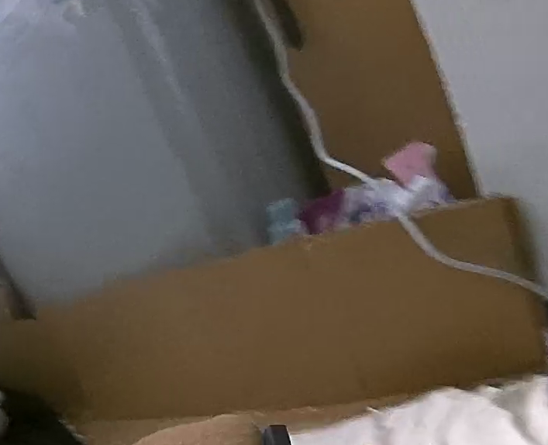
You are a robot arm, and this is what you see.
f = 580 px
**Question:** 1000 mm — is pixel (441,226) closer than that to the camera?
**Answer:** yes

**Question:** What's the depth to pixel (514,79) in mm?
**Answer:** 495 mm from the camera.

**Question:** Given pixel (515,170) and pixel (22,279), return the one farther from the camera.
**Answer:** It would be pixel (22,279).

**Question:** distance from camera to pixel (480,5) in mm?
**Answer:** It's 482 mm away.

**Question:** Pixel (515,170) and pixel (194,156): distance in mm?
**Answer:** I'd say 400 mm.

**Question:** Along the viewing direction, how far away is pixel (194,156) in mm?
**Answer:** Its depth is about 740 mm.

